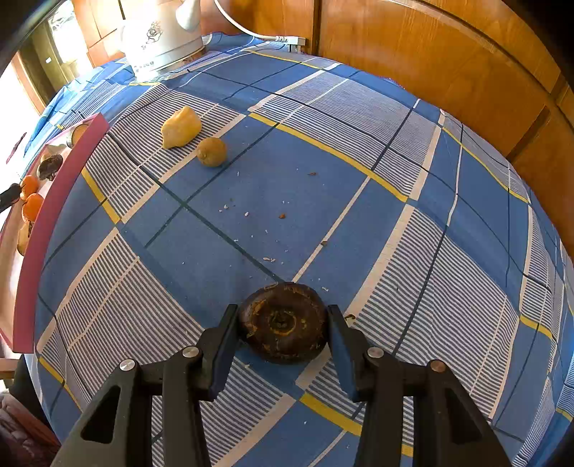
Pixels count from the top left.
Comparing the small tan ball-shaped fruit at pixel (210, 151) with the dark brown round fruit at pixel (283, 325), which is smaller in real life?

small tan ball-shaped fruit

When the cloth at pixel (409, 222) is moved to the dark brown round fruit at pixel (283, 325), does it go right or left in the photo?

left

Which side of the cloth at pixel (409, 222) is the small tan ball-shaped fruit at pixel (210, 151) on in the image, left or right?

left

Take the cloth at pixel (409, 222) as the reference point: in the frame, is the small tan ball-shaped fruit at pixel (210, 151) up or down from it?

up

